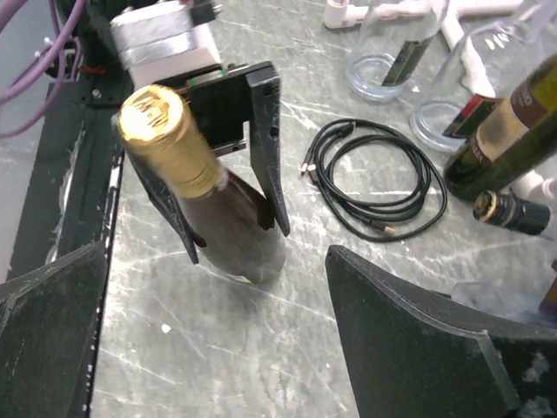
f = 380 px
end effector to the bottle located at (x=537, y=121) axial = 0.21 metres
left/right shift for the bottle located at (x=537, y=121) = right: 0.30 metres
